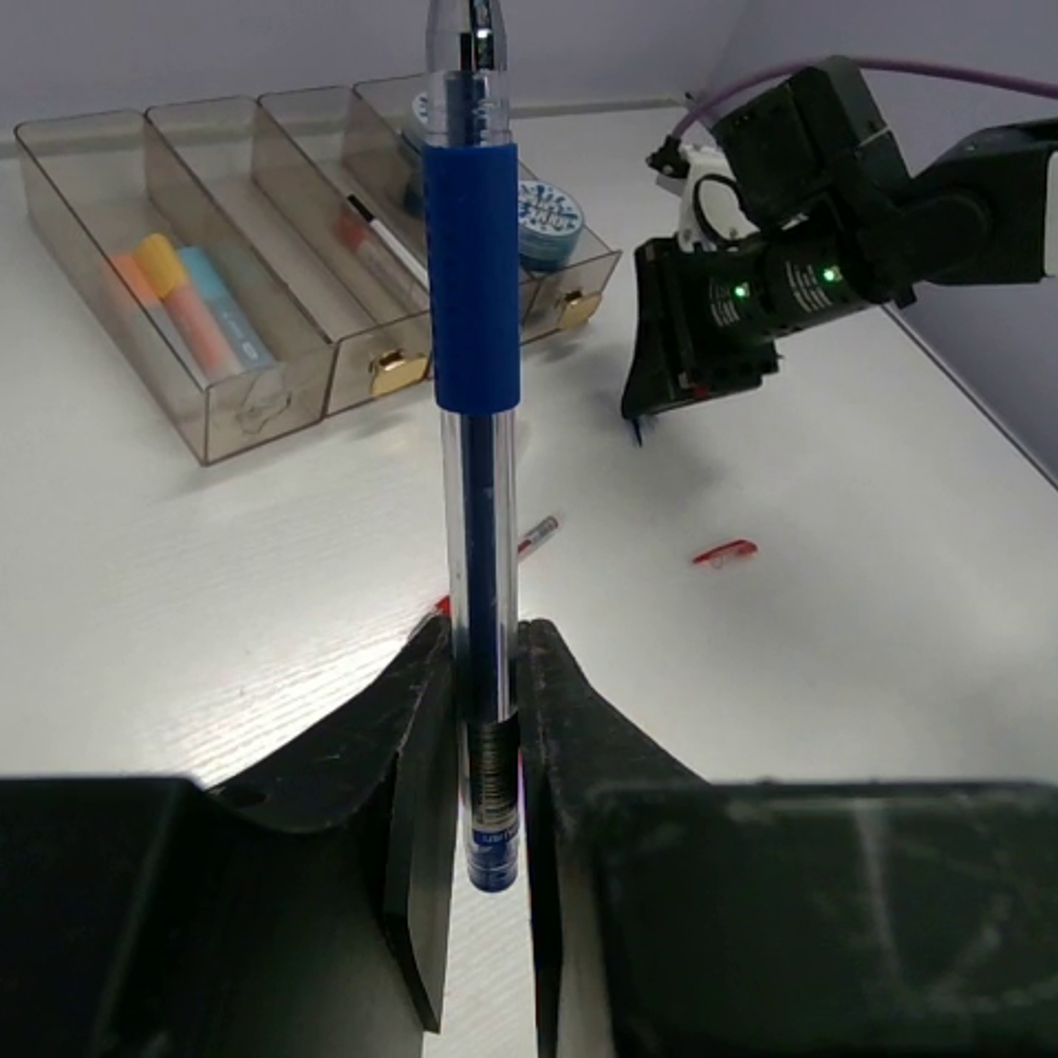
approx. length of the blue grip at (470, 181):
3 centimetres.
